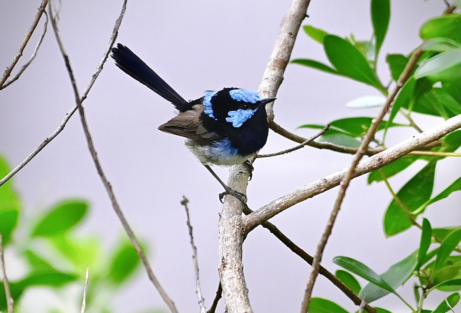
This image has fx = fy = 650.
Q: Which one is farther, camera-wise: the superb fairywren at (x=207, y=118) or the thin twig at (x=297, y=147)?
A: The superb fairywren is further away.
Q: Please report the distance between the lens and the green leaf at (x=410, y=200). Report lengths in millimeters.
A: Approximately 376 millimeters.
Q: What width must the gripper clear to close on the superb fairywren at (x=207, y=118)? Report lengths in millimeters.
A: Probably around 45 millimeters.
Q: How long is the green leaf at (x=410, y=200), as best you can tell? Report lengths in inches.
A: Looks like 2.0 inches.
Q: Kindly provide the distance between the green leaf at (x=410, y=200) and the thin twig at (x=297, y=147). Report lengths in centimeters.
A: They're about 8.0 centimeters apart.
